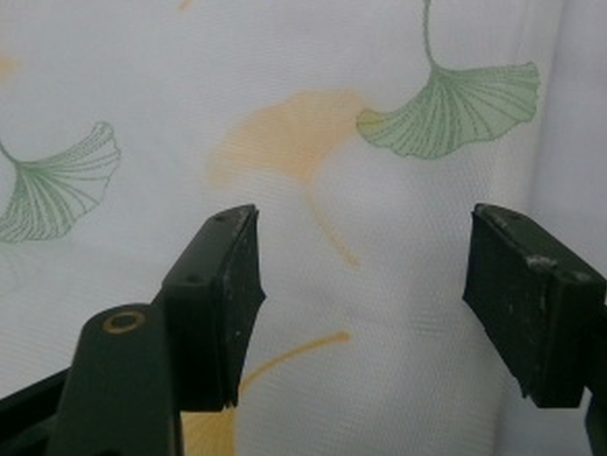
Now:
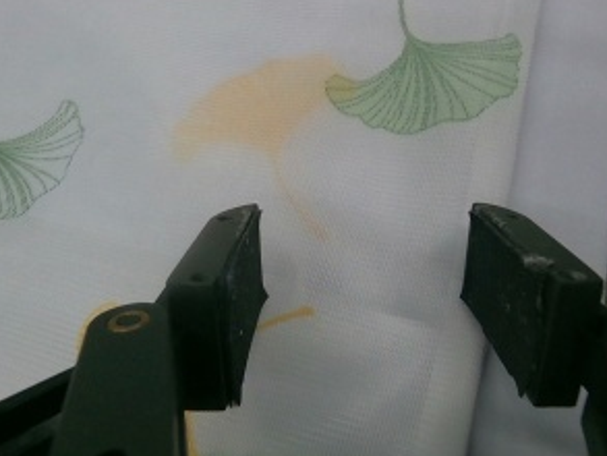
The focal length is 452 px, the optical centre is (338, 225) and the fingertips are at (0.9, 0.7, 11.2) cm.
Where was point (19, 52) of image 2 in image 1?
[56, 75]
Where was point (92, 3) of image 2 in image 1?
[125, 29]
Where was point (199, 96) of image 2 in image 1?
[232, 123]
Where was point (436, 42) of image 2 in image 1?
[459, 69]
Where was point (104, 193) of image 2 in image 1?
[141, 214]
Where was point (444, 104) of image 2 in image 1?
[468, 126]
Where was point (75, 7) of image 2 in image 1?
[109, 33]
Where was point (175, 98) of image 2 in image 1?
[208, 124]
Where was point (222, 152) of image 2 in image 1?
[255, 178]
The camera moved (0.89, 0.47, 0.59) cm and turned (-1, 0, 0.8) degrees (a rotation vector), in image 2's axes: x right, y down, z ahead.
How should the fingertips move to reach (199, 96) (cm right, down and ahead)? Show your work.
Same point in image 1: (232, 123)
Lens distortion: small
Corrected for the turn = (232, 123) rotated by (1, 0, -0.8) degrees = (230, 116)
Shift in x = 230 - 199 = 31 px
Pixels from centre = 230 - 338 = -108 px
Depth = (focal length * move right - pixels from centre * move ahead) / shift = (452 * 0.89 - (-108) * 0.59) / 31 = (402.28 - (-63.72)) / 31 = 466 / 31 = 15.0 cm
Right of the camera = (x - centre x) * depth / focal length = (199 - 338) * 15.0 / 452 = -4.6 cm
Down from the camera = (y - centre y) * depth / focal length = (96 - 225) * 15.0 / 452 = -4.3 cm
Offset = (right, down, depth) - fingertips = (-4.6, -4.3, 15.0) - (0.9, 0.7, 11.2) = (-5.5, -5.0, 3.8) cm
Is that point where the fingertips would close? no
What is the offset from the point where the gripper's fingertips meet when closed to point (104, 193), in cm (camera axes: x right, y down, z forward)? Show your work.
Same point in image 1: (141, 214)
Lens distortion: small
Corrected for the turn = (141, 214) rotated by (1, 0, -0.8) degrees = (141, 209)
Shift in x = 141 - 104 = 37 px
Pixels from centre = 141 - 338 = -197 px
Depth = (focal length * move right - pixels from centre * move ahead) / shift = (452 * 0.89 - (-197) * 0.59) / 37 = (402.28 - (-116.23)) / 37 = 518.51 / 37 = 14.0 cm
Right of the camera = (x - centre x) * depth / focal length = (104 - 338) * 14.0 / 452 = -7.2 cm
Down from the camera = (y - centre y) * depth / focal length = (193 - 225) * 14.0 / 452 = -1.0 cm
Offset = (right, down, depth) - fingertips = (-7.2, -1.0, 14.0) - (0.9, 0.7, 11.2) = (-8.1, -1.7, 2.8) cm
Is that point where the fingertips would close? no
